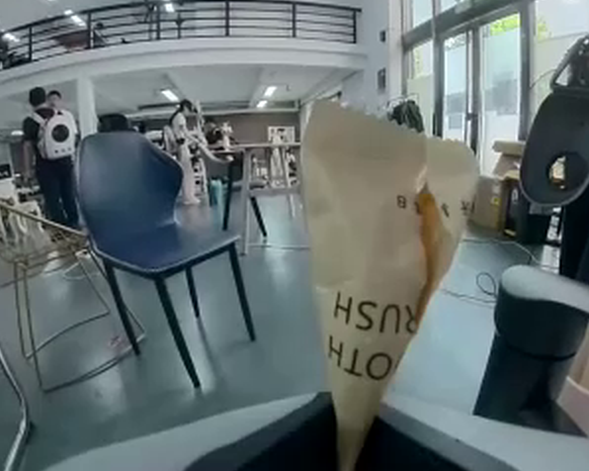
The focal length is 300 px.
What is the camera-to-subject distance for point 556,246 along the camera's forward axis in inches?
72.51

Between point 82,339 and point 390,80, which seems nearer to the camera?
point 82,339

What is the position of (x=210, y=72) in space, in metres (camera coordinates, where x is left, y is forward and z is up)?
(1.699, 5.448, 3.193)

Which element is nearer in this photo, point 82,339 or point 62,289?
point 82,339

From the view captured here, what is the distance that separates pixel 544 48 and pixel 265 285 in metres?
3.557

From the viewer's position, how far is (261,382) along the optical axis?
0.911 metres

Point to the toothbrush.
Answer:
(370,248)

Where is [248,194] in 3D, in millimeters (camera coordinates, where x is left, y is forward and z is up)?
(314, 2002, 273)

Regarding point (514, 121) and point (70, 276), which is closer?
point (70, 276)

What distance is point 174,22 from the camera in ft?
15.469

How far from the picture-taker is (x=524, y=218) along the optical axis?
74.68 inches

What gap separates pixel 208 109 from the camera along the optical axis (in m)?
7.168

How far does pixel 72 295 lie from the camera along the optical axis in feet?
5.320

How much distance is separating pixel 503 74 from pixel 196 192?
456.1 cm

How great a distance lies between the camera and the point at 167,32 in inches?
191.54

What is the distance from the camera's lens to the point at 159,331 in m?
1.234

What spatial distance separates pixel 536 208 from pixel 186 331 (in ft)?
8.046

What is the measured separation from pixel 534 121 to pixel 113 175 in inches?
63.28
